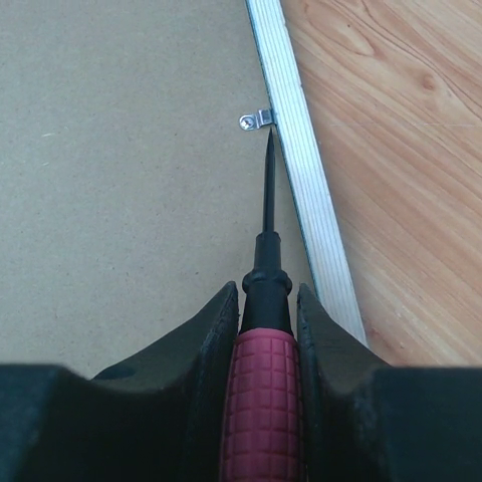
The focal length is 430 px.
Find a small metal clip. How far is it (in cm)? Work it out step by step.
Pixel: (252, 121)
Edges: (240, 126), (272, 114)
Size in pixels = sqrt((272 - 240)^2 + (126 - 114)^2) = 34 px
Real size ≈ 1.6 cm
Depth = focal length * real size / size in pixels = 430 * 1.6 / 34 = 20.2 cm
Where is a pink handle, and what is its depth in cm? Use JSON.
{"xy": [261, 441], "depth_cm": 9.9}
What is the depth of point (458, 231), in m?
0.201
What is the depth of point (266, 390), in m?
0.107
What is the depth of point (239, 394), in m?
0.108
